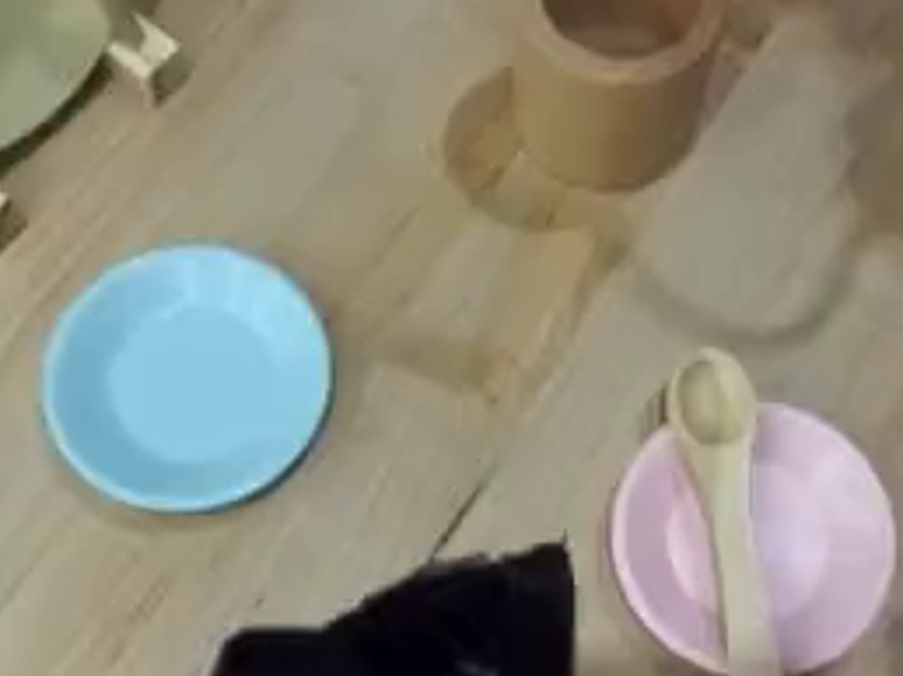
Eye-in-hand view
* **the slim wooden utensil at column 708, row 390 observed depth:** 36.4 cm.
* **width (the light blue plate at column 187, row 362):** 7.9 cm.
